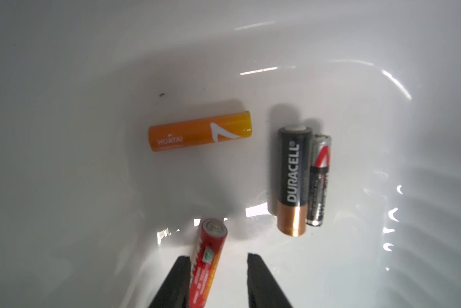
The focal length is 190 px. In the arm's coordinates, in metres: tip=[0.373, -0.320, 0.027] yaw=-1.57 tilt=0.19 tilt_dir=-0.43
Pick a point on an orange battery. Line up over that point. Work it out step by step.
Orange battery: at (225, 127)
Where the gripper would land: (219, 256)
Offset right in the image ≈ 0.003 m
Offset up in the image ≈ 0.060 m
Image right, in the arm's axes = (cos(yaw), sin(yaw)) = (cos(-1.57), sin(-1.57)) = (0.001, -1.000)
Image up, in the arm's axes = (-sin(yaw), cos(yaw)) = (1.000, 0.001)
Move = offset right × image right + offset up × image up = 0.003 × (0.001, -1.000) + 0.060 × (1.000, 0.001) = (0.060, -0.003) m
New position = tip + move = (0.373, -0.320) + (0.060, -0.003) = (0.433, -0.323) m
Length of the move = √(0.060² + (-0.003)²) = 0.060 m
Lined up already (within 0.02 m)? 0.060 ≥ 0.02, so no
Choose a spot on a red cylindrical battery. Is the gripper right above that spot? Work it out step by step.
Red cylindrical battery: at (214, 231)
Where the gripper would land: (219, 256)
Offset right in the image ≈ -0.002 m
Offset up in the image ≈ 0.013 m
Image right, in the arm's axes = (cos(yaw), sin(yaw)) = (cos(-1.57), sin(-1.57)) = (0.001, -1.000)
Image up, in the arm's axes = (-sin(yaw), cos(yaw)) = (1.000, 0.001)
Move = offset right × image right + offset up × image up = -0.002 × (0.001, -1.000) + 0.013 × (1.000, 0.001) = (0.013, 0.002) m
New position = tip + move = (0.373, -0.320) + (0.013, 0.002) = (0.386, -0.318) m
Length of the move = √(0.013² + 0.002²) = 0.013 m
Lined up (within 0.02 m)? 0.013 < 0.02, so yes
